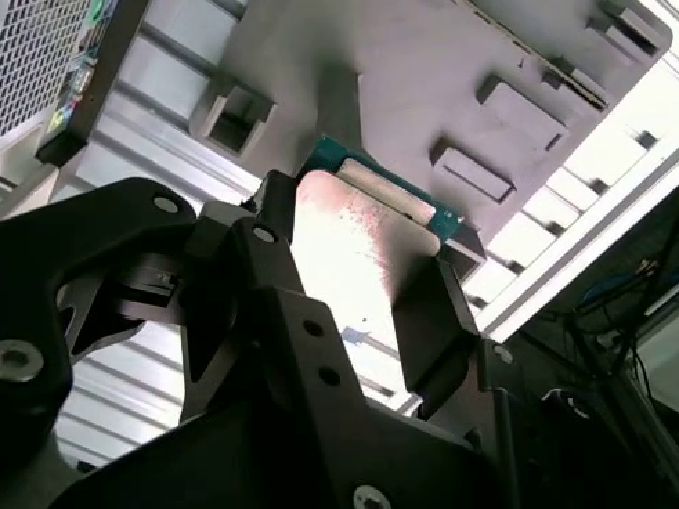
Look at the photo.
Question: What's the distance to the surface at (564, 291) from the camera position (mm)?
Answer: 1418mm.

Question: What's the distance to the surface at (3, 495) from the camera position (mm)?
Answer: 58mm.

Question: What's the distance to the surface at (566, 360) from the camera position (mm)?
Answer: 1387mm.

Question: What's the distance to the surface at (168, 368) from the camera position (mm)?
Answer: 470mm.

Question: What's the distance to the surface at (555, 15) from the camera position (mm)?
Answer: 317mm.

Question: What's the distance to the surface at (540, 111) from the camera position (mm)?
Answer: 334mm.

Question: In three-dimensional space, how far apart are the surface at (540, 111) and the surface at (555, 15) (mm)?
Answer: 52mm.

